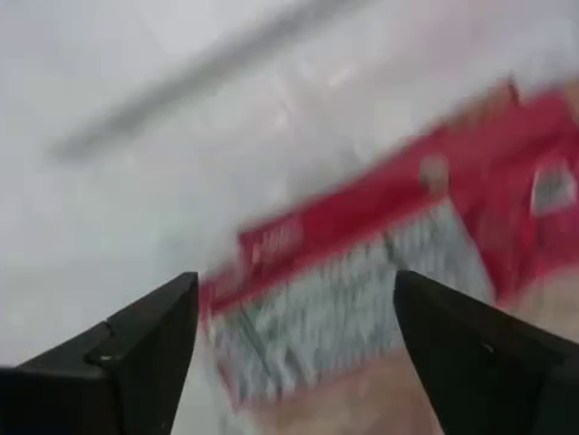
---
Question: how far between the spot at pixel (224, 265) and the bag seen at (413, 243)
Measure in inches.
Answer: 3.3 inches.

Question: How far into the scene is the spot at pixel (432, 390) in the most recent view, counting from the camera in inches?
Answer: 3.5 inches.

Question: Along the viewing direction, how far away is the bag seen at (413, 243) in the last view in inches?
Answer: 5.5 inches.

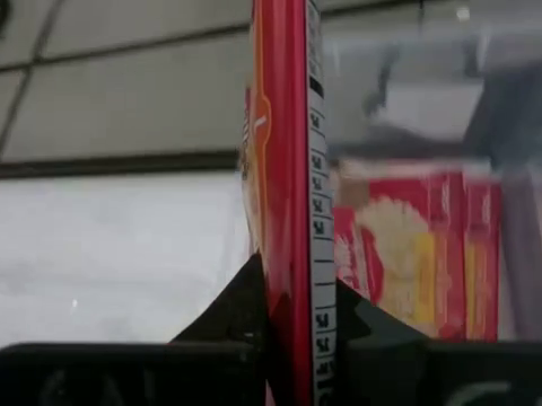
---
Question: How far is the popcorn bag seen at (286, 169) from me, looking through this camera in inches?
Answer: 2.8 inches.

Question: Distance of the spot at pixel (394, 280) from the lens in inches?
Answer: 10.6 inches.

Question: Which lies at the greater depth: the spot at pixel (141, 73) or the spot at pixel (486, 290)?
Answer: The spot at pixel (141, 73).

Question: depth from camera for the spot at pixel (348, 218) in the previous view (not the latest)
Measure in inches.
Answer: 5.7 inches.

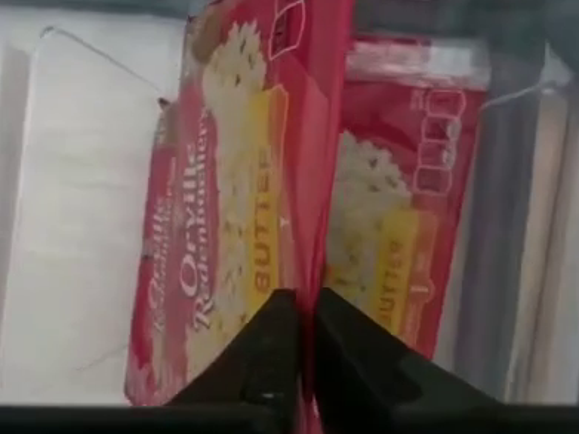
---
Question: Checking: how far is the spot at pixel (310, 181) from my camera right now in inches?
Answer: 4.1 inches.

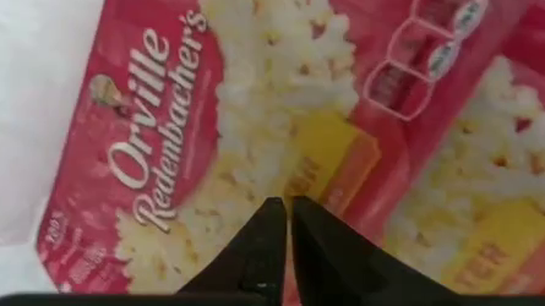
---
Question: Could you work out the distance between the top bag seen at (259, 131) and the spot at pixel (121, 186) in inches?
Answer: 2.0 inches.

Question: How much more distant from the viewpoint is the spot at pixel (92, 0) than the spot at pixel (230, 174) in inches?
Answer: 1.2 inches.

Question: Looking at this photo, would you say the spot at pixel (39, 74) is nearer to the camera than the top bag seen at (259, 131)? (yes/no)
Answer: No.

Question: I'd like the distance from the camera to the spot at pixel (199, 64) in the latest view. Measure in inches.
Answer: 4.2 inches.

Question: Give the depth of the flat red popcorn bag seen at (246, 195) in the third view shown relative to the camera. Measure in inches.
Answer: 5.1 inches.

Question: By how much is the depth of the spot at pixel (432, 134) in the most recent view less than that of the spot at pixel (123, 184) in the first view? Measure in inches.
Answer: 3.4 inches.

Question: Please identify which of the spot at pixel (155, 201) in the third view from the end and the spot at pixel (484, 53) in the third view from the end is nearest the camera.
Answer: The spot at pixel (484, 53) in the third view from the end.

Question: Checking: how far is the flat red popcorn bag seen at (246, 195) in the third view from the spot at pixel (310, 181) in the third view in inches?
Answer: 1.1 inches.

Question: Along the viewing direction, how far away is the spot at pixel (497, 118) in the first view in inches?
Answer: 5.5 inches.

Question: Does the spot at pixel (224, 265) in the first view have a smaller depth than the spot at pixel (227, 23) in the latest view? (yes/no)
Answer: No.

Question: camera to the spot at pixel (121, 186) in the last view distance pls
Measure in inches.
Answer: 4.9 inches.

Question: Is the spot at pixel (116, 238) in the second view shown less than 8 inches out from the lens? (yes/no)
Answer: No.

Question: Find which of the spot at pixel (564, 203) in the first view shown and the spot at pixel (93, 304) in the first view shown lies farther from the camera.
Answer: The spot at pixel (93, 304) in the first view shown.

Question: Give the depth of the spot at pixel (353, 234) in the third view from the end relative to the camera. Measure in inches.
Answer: 11.3 inches.

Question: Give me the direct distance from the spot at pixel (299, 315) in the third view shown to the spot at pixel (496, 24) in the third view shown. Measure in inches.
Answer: 8.6 inches.

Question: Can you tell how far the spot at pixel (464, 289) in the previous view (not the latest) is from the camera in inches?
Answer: 9.8 inches.

